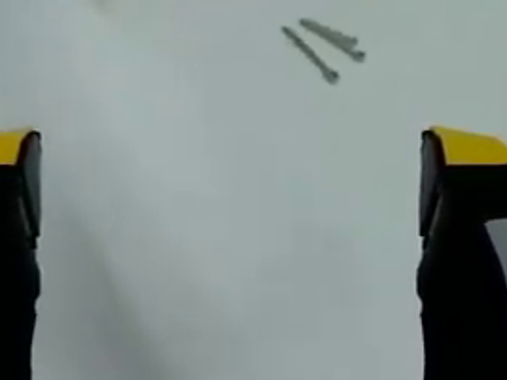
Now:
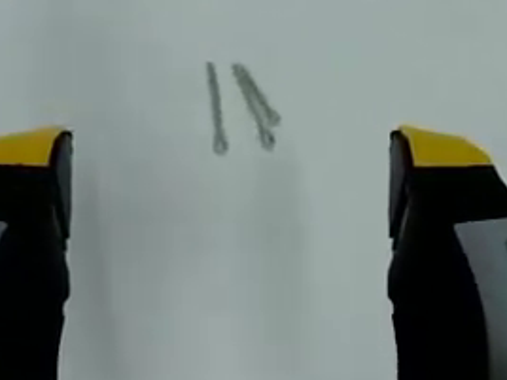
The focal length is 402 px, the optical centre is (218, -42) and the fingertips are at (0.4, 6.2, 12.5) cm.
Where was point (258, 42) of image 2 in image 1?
[309, 1]
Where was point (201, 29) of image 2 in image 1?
[261, 11]
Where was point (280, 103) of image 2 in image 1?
[350, 31]
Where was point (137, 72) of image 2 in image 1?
[236, 60]
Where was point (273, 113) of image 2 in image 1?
[351, 39]
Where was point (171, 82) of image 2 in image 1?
[266, 54]
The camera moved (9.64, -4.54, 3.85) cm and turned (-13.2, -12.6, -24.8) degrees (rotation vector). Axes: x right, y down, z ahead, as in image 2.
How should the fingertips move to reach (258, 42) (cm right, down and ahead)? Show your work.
Same point in image 1: (309, 1)
Lens distortion: small
With the camera's turn undone = (309, 1) rotated by (13.2, 12.6, 24.8) degrees = (396, -33)
Shift in x = 396 - 258 = 138 px
Pixels from centre = 396 - 218 = 178 px
Depth = (focal length × move right - pixels from centre × move ahead) / shift = (402 × 9.64 - 178 × 3.85) / 138 = (3875.28 - 685.3) / 138 = 3189.98 / 138 = 23.1 cm
Right of the camera = (x - centre x) × depth / focal length = (258 - 218) × 23.1 / 402 = 2.3 cm
Down from the camera = (y - centre y) × depth / focal length = (42 - (-42)) × 23.1 / 402 = 4.8 cm
Offset = (right, down, depth) - fingertips = (2.3, 4.8, 23.1) - (0.4, 6.2, 12.5) = (1.9, -1.4, 10.6) cm
If I closed now, would that point be between the fingertips? no
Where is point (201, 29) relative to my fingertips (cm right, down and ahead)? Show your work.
Same point in image 1: (261, 11)
Lens distortion: small
With the camera's turn undone = (261, 11) rotated by (13.2, 12.6, 24.8) degrees = (343, -46)
Shift in x = 343 - 201 = 142 px
Pixels from centre = 343 - 218 = 125 px
Depth = (focal length × move right - pixels from centre × move ahead) / shift = (402 × 9.64 - 125 × 3.85) / 142 = (3875.28 - 481.25) / 142 = 3394.03 / 142 = 23.9 cm
Right of the camera = (x - centre x) × depth / focal length = (201 - 218) × 23.9 / 402 = -1.0 cm
Down from the camera = (y - centre y) × depth / focal length = (29 - (-42)) × 23.9 / 402 = 4.2 cm
Offset = (right, down, depth) - fingertips = (-1.0, 4.2, 23.9) - (0.4, 6.2, 12.5) = (-1.4, -2.0, 11.4) cm
If I closed now, would that point be between the fingertips? no
